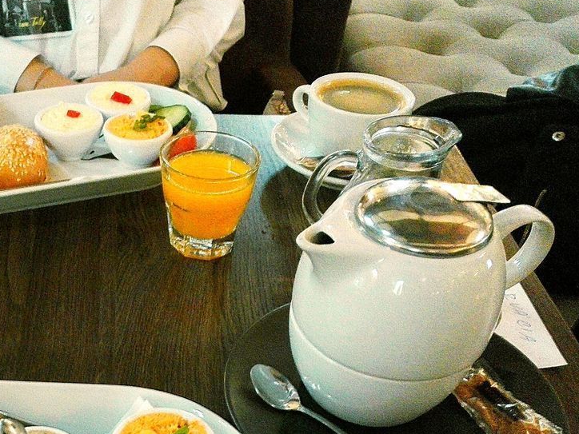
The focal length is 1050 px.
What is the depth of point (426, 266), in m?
0.581
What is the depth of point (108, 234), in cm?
86.1
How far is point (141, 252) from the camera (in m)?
0.841
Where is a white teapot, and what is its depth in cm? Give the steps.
Position in the image: (403, 294)
Opposite edges: (313, 396), (517, 205)
Size in the image = √((517 - 313)² + (396 - 205)²) = 279 px
Real size ≈ 16.1 cm
Depth = focal length · real size / size in the image = 1050 · 16.1 / 279 = 60.6 cm
